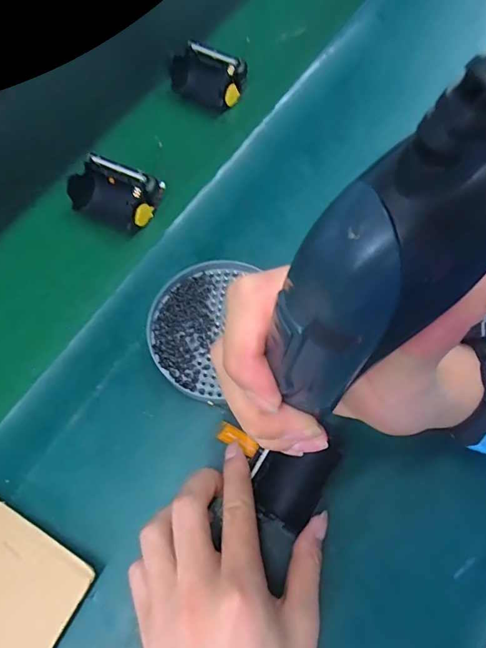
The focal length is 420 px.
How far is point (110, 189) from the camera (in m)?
0.373
